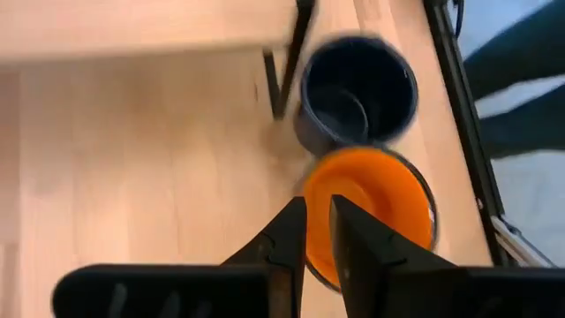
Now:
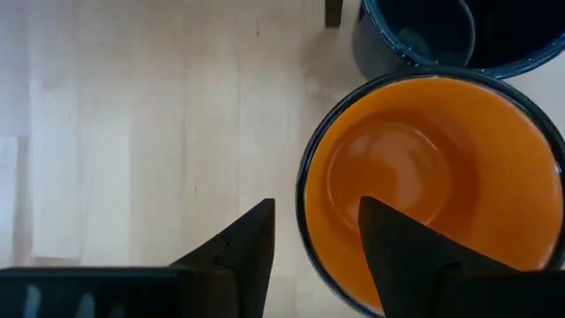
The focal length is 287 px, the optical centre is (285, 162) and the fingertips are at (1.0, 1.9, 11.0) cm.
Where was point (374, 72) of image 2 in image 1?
[313, 146]
